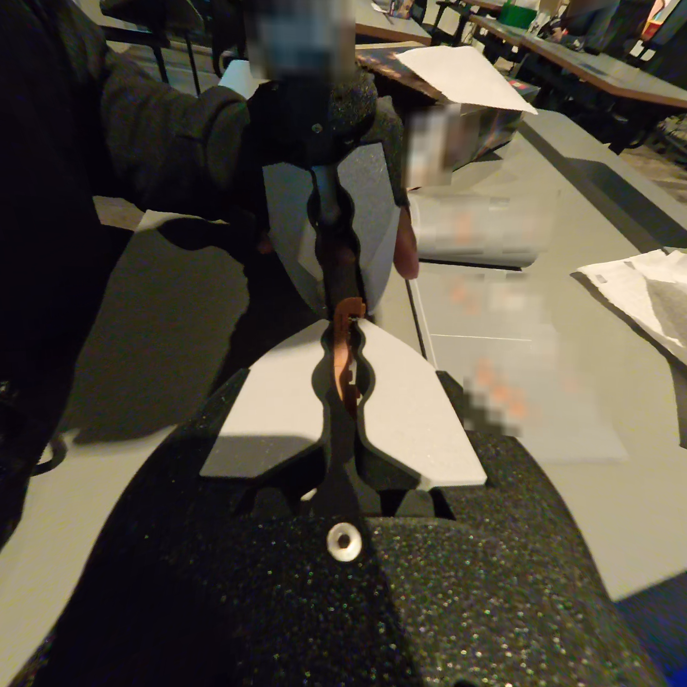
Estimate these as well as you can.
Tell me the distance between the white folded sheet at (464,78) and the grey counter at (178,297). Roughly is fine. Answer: 44 centimetres
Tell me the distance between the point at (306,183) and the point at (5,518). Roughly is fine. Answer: 21 centimetres
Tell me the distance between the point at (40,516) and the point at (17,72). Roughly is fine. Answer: 23 centimetres
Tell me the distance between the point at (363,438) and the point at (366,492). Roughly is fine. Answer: 11 centimetres
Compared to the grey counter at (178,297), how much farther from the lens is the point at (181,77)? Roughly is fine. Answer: 233 centimetres
